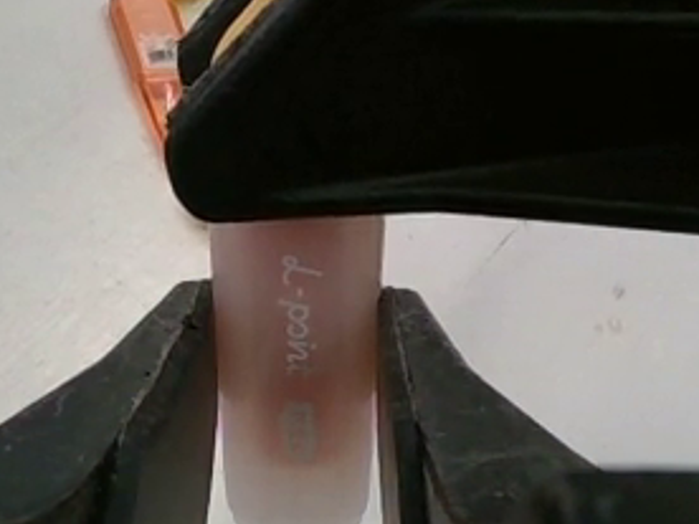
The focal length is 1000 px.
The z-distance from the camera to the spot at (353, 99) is 10.8 centimeters.
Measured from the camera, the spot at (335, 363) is 14.4 centimeters away.
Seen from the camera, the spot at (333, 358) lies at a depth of 14.3 centimeters.
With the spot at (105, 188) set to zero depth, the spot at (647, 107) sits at -27.0 centimeters.
